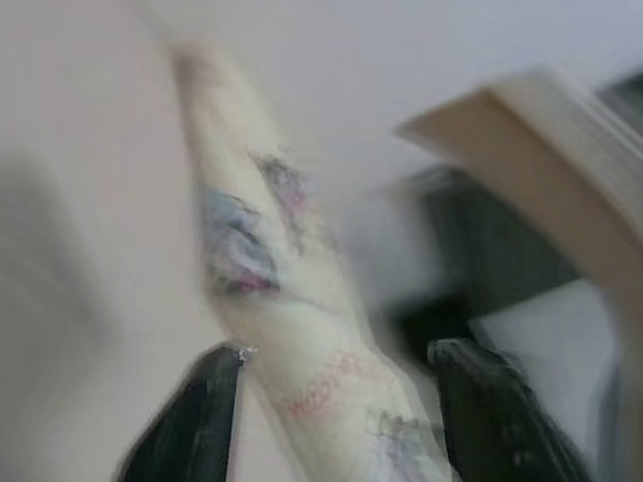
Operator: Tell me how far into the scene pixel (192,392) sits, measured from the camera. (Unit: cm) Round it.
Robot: ~8 cm.
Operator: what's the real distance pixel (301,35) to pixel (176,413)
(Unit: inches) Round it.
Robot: ~34 in.
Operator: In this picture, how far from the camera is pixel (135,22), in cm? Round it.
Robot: ~77 cm.
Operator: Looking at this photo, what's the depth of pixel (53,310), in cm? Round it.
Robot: ~31 cm.
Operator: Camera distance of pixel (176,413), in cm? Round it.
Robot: ~8 cm.
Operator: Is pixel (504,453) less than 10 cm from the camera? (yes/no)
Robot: Yes.
